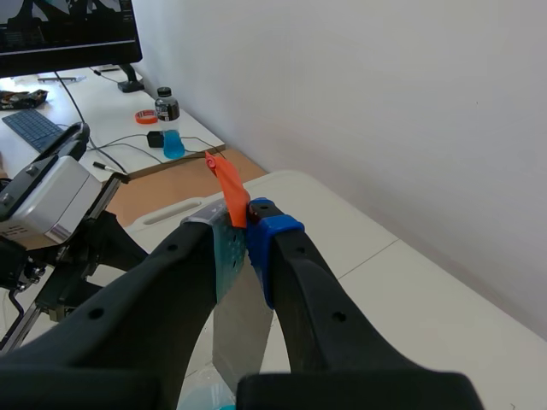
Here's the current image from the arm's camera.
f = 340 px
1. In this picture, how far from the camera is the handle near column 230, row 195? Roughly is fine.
5 inches
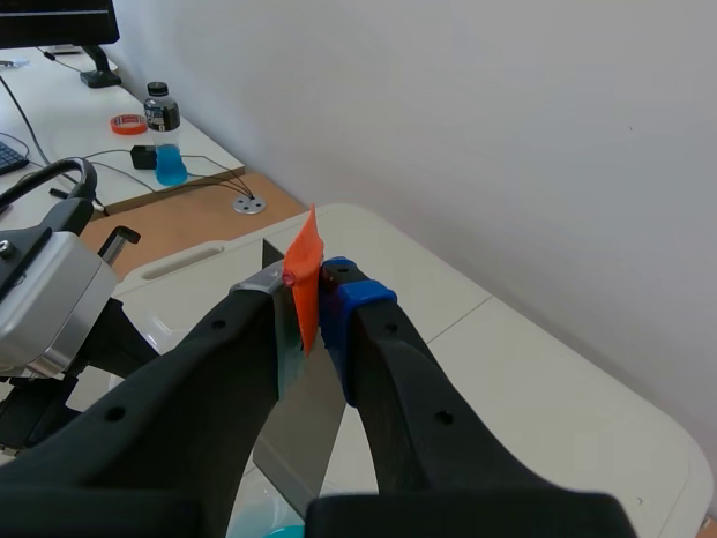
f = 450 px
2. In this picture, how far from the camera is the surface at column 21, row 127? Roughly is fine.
46 inches
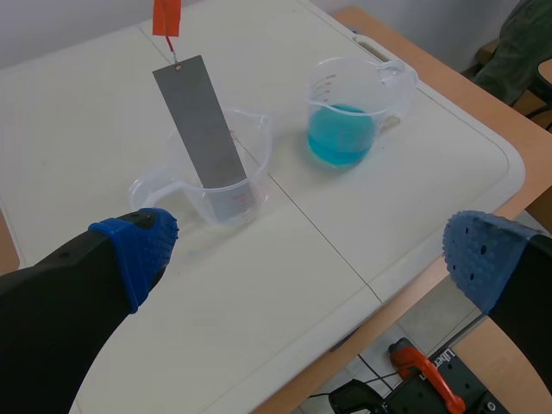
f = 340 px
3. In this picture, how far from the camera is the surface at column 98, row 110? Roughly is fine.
17 inches
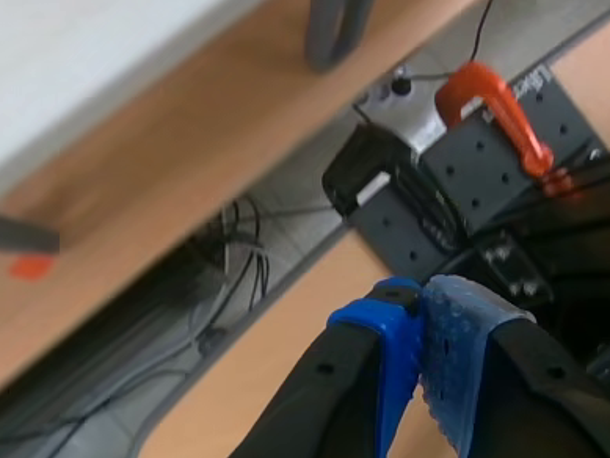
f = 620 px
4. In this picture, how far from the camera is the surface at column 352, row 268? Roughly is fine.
17 inches
